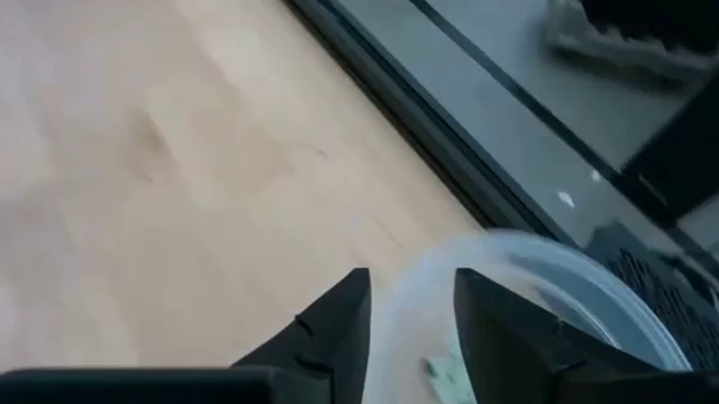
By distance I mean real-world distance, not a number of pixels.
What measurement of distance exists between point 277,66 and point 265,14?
1.99 inches

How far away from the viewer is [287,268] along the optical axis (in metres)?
0.181

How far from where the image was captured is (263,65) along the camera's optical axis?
0.248 m

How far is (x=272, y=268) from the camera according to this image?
0.591 feet

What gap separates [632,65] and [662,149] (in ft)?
2.211

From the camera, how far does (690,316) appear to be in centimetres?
50.0

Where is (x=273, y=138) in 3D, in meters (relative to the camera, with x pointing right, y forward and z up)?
(-0.045, 0.219, 0.033)

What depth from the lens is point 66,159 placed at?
0.198 m

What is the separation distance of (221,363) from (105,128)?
0.135 metres

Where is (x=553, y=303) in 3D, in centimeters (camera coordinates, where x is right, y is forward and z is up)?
(6.7, 13.9, -3.5)

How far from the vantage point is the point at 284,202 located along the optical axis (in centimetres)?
19.9

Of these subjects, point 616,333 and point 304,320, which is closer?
point 304,320

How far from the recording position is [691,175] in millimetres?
1191

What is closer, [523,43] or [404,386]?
[404,386]

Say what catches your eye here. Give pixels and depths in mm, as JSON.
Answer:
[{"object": "pale green packet", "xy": [445, 367], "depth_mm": 161}]

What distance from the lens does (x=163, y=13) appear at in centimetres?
26.3

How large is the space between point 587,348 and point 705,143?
4.726 feet

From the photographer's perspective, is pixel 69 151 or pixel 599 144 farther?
pixel 599 144
